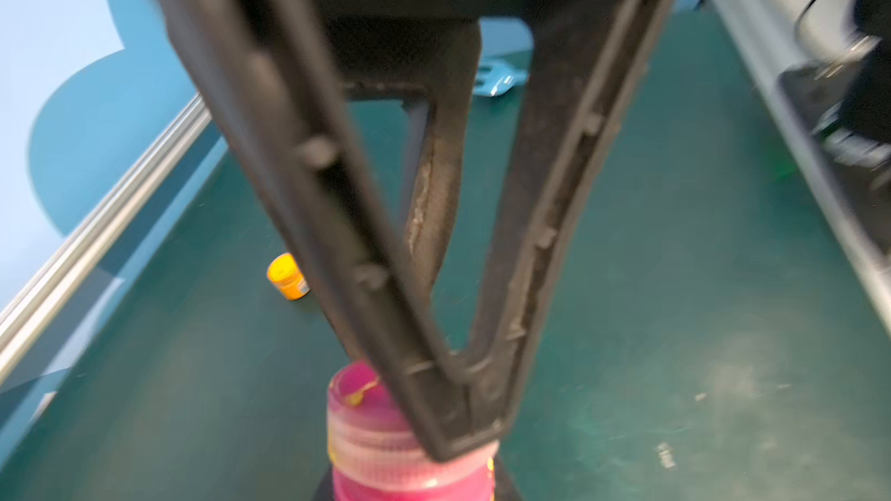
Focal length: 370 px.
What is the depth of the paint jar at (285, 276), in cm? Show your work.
Real size ≈ 4.2 cm
Edge pixels: (275, 259), (297, 298)
Size in the image = √((297 - 275)² + (298 - 259)²) = 45 px
Depth = focal length × real size / size in the image = 370 × 4.2 / 45 = 34.5 cm
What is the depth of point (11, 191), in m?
0.391
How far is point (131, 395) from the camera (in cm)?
36.6
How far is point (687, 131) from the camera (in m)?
0.357
